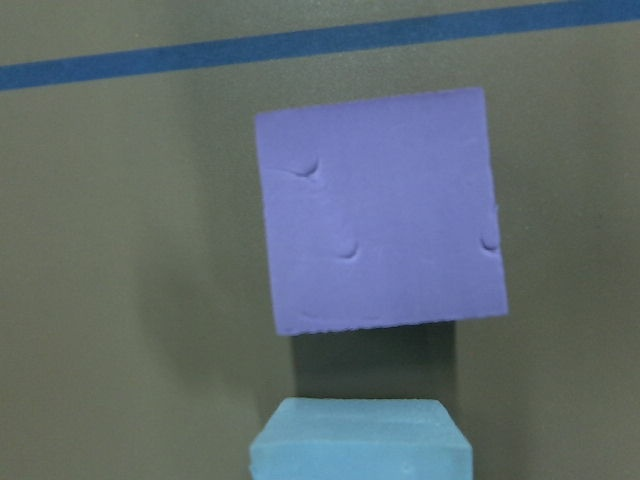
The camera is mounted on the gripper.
Measured from the camera, is the surface at (398, 412) farther than the blue block at (360, 440)?
yes
Is the camera closer to the surface at (94, 94) than to the surface at (384, 124)?
no
Guess how far the purple block at (379, 221) is from the lens.
around 12.0 centimetres
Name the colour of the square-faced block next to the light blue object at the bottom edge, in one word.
Purple
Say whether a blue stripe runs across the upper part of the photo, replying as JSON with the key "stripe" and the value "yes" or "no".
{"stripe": "yes"}
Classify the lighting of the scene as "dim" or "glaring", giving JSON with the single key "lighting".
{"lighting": "dim"}
Find the depth of the surface at (611, 365).
around 17.6 centimetres
